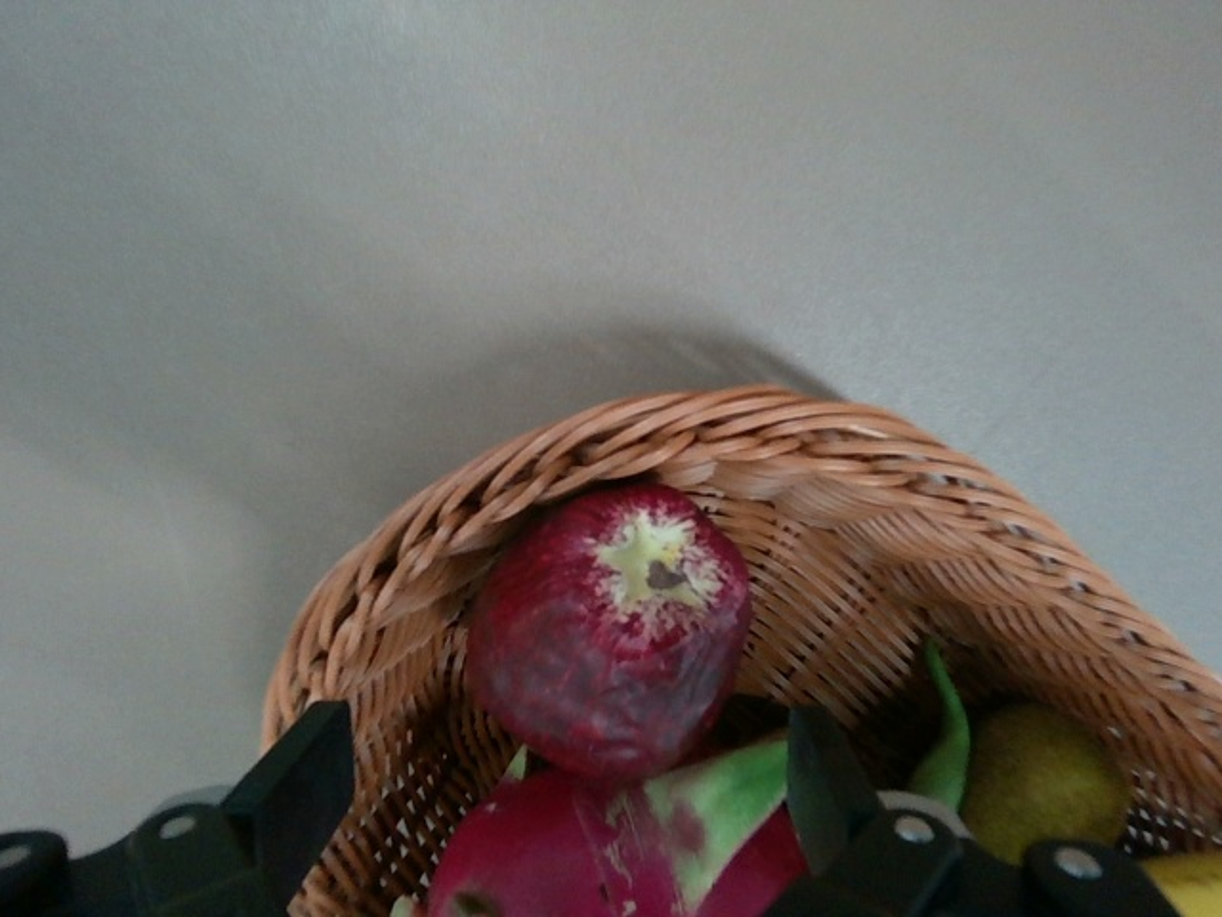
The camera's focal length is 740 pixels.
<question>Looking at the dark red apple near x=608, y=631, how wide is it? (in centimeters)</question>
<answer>6.3 cm</answer>
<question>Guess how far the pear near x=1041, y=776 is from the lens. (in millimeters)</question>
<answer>215 mm</answer>
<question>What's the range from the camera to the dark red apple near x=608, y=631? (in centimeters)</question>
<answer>16.1 cm</answer>
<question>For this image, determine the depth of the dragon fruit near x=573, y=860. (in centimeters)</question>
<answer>18.1 cm</answer>
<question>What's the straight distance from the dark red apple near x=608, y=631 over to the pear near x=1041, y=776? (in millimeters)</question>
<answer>148 mm</answer>
